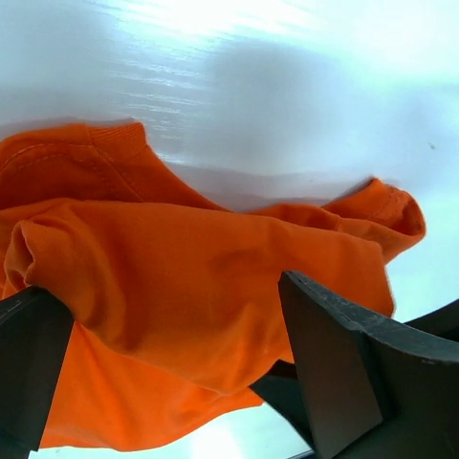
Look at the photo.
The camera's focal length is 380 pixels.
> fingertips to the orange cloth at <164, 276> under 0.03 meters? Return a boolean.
true
